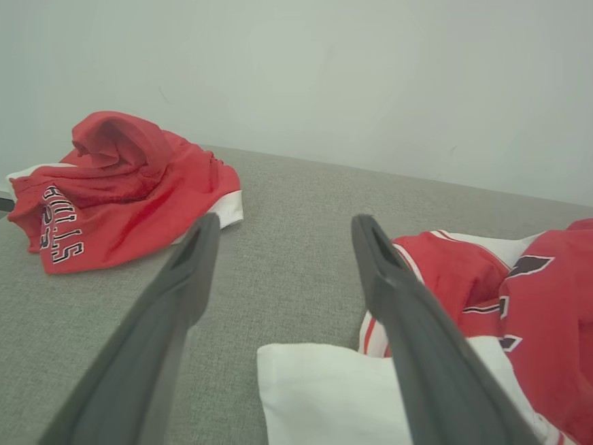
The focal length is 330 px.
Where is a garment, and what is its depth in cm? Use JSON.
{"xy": [111, 204], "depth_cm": 26.9}
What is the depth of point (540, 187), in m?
0.638
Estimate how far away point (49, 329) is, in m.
0.220
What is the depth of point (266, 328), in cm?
23.1
